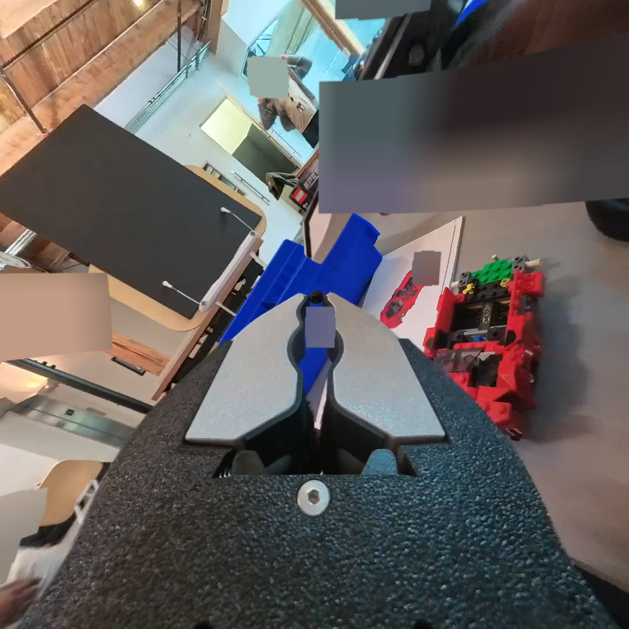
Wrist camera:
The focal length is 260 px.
Measure the grey table at (578, 374) to the dark tabletop at (119, 204), straight line. (in cm) Reply in plain English.

Taking depth into account, the grey table at (578, 374) and the dark tabletop at (119, 204) are 72.6 cm apart.

distance camera the blue bin at (340, 262)
(in cm) Reply in plain English.

The depth of the blue bin at (340, 262) is 35.0 cm.

What's the distance from my viewpoint to the white booklet at (418, 306)? (in cm) Reply in plain English.

The camera depth at the white booklet at (418, 306) is 27.0 cm.

Of the dark tabletop at (119, 204) and the grey table at (578, 374), which is a longer way from the camera? Reply in plain English.

Measured from the camera, the farther of the dark tabletop at (119, 204) and the grey table at (578, 374) is the dark tabletop.

Can you tell me whether the spot at pixel (101, 90) or the green plate at (493, 270) is closer to the camera? Reply in plain English.

Of the two, the spot at pixel (101, 90) and the green plate at (493, 270), the one nearest the camera is the green plate at (493, 270).

Please give distance of the spot at pixel (30, 254) from the green plate at (493, 270). (in cm) Reply in plain English.

Going straight from the spot at pixel (30, 254) to the green plate at (493, 270) covers 586.3 cm.

Depth-wise, the spot at pixel (131, 248) or the spot at pixel (257, 265): which comes first? Reply in plain English.

Of the spot at pixel (257, 265) and the spot at pixel (131, 248), the one nearer the lens is the spot at pixel (131, 248).

